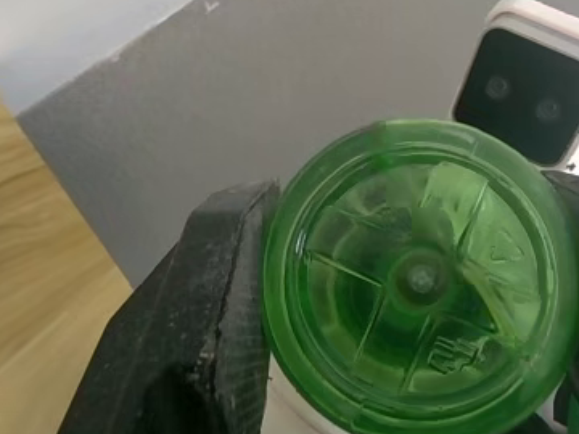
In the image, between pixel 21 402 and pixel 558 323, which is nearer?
pixel 558 323

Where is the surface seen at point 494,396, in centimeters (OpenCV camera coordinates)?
(2.6, 2.2, 8.0)

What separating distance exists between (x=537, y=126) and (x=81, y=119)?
61.9 centimetres

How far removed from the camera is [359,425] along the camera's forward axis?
0.083m

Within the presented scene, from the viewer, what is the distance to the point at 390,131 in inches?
3.35

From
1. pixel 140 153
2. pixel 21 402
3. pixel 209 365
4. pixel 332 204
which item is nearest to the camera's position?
pixel 209 365

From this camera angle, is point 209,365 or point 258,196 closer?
point 209,365

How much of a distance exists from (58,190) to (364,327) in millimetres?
490

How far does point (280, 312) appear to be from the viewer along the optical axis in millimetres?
85

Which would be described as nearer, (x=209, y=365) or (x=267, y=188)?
(x=209, y=365)

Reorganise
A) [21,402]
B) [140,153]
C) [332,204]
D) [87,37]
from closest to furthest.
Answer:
1. [332,204]
2. [21,402]
3. [87,37]
4. [140,153]

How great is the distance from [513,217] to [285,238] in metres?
0.030

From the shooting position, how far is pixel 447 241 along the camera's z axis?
0.082 metres

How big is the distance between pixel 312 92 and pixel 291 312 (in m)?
0.629

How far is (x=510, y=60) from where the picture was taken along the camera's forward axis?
0.584ft

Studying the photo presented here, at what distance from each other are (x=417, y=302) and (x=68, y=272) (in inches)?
17.40

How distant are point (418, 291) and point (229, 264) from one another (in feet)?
0.081

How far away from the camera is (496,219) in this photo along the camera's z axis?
8.0 cm

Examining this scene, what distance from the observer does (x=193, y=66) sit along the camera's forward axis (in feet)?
2.273

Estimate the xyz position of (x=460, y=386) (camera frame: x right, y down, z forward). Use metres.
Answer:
(0.022, 0.021, 0.081)

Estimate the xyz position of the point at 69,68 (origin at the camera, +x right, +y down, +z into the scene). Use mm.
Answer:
(-221, -152, 656)

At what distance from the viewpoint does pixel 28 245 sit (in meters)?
0.462

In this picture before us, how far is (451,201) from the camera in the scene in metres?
0.082
